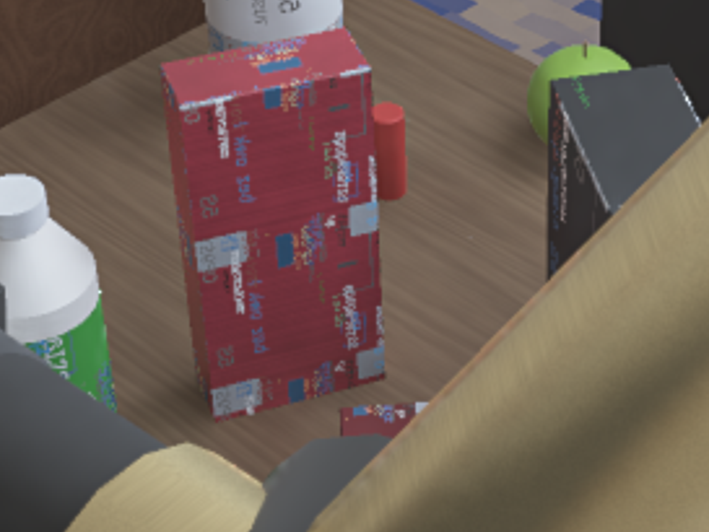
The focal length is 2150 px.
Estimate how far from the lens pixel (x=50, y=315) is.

99.4 centimetres.

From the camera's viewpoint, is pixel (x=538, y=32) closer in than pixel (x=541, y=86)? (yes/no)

No.

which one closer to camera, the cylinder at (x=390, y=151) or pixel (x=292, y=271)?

Pixel (x=292, y=271).

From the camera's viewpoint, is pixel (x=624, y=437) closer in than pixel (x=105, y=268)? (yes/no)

Yes.

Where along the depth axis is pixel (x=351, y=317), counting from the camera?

106.8 centimetres.

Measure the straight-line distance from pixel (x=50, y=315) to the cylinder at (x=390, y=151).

26.8 centimetres.

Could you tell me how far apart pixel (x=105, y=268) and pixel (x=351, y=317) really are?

17.5 centimetres.

